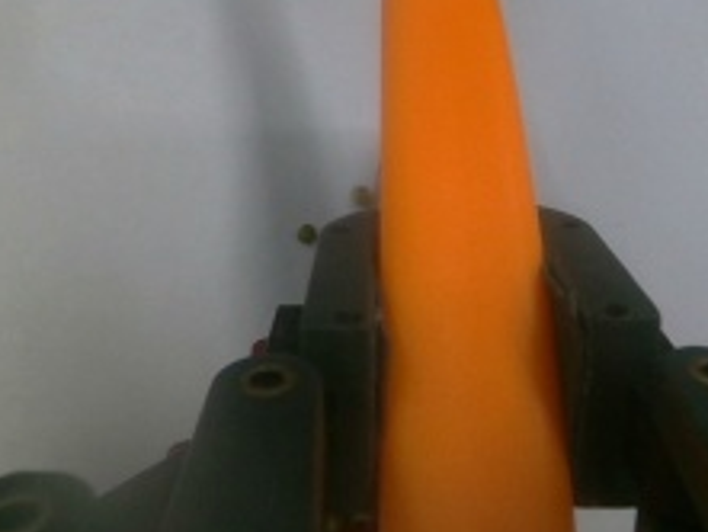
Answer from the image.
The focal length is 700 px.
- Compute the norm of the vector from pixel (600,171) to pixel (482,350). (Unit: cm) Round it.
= 14
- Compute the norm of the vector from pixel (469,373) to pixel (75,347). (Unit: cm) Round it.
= 10
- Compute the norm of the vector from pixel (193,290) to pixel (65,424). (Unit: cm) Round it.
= 4
